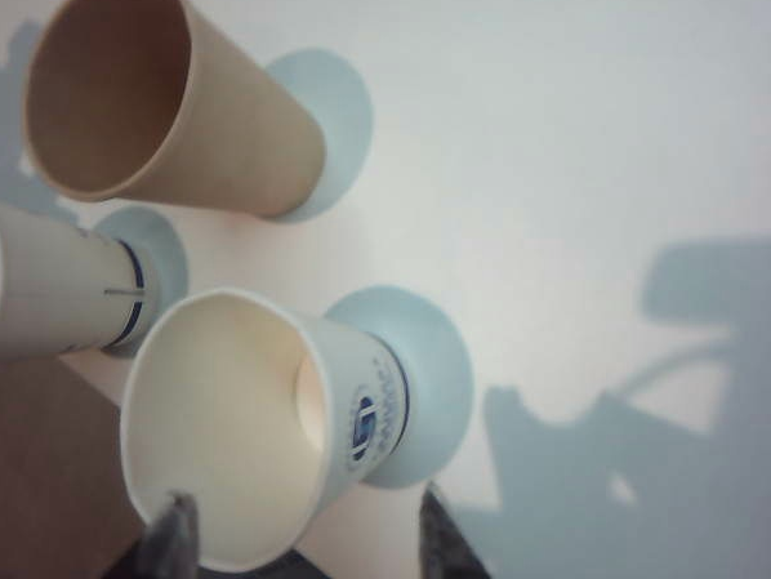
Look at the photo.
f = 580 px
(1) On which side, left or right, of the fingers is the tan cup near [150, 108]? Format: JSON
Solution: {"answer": "left"}
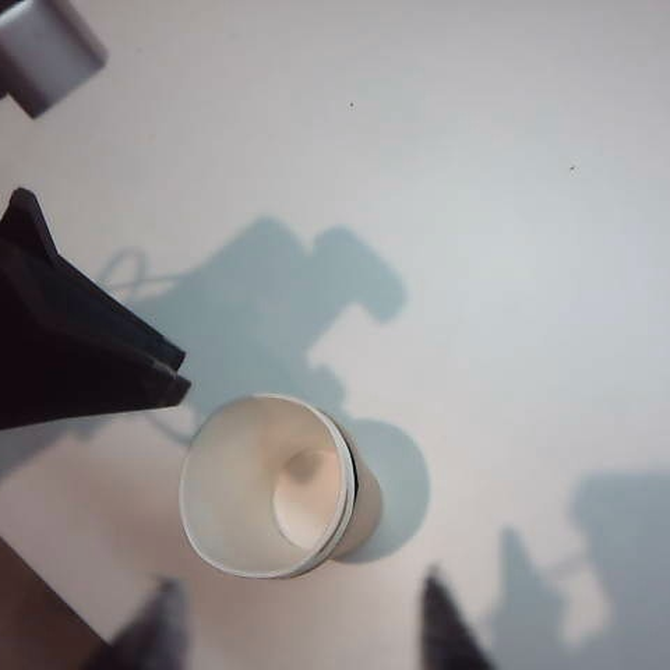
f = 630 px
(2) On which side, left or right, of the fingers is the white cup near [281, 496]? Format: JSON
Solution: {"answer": "left"}
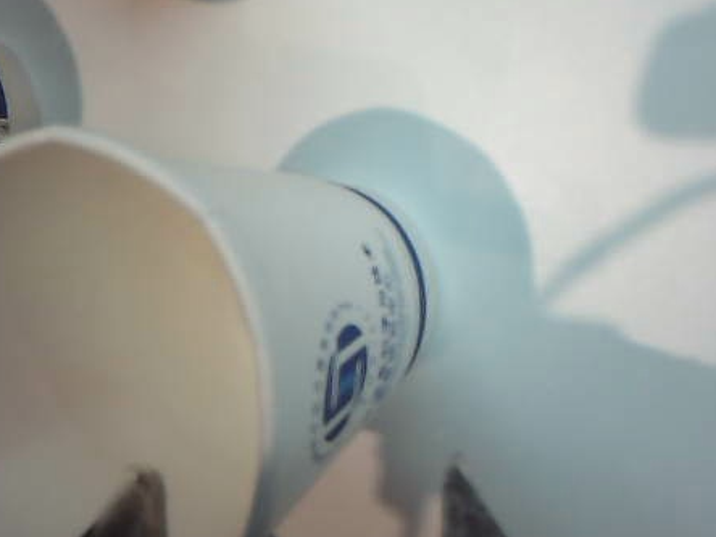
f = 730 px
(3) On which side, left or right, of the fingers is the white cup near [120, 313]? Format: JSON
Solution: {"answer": "left"}
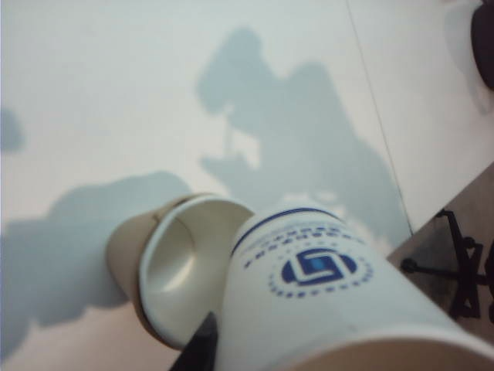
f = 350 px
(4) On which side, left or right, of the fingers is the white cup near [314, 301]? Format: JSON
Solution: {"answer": "right"}
